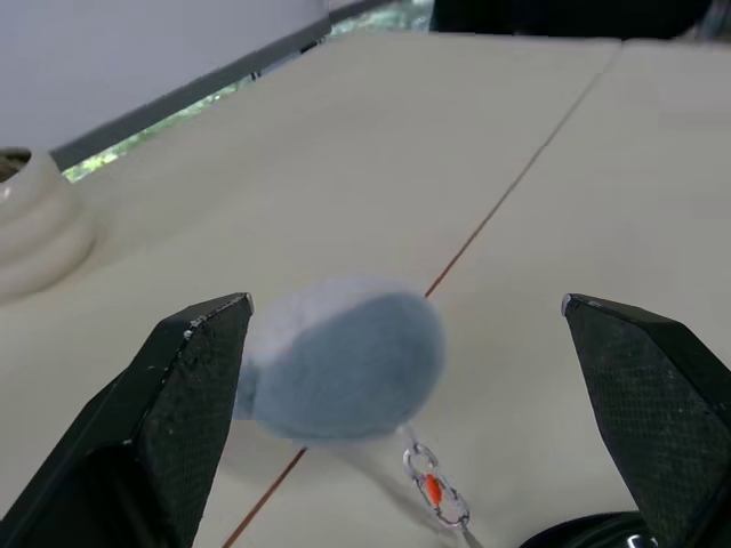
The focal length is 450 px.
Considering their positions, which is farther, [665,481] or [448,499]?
[448,499]

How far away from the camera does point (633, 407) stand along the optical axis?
0.075 m

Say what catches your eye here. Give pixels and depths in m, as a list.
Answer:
- small metal clip (434, 491): 0.168 m
- fluffy ball (342, 361): 0.204 m

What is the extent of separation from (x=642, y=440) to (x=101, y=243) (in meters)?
0.358

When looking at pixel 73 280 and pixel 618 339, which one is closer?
pixel 618 339

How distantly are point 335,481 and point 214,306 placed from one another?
120 millimetres

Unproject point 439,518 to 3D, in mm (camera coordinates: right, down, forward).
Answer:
(27, 88, 162)

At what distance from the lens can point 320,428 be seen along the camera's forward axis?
0.191 m

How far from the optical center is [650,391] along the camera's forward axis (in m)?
0.071

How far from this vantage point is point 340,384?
19.7 centimetres

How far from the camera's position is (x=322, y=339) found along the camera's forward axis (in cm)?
21.3

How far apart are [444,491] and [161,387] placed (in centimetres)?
13.7

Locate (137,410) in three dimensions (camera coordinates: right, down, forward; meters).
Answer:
(-0.030, 0.018, 0.059)

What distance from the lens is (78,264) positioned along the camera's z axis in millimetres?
312

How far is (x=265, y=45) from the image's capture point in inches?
26.80

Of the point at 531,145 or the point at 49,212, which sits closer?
the point at 49,212

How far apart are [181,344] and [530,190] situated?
28.4 centimetres

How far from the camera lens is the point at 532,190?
0.305m
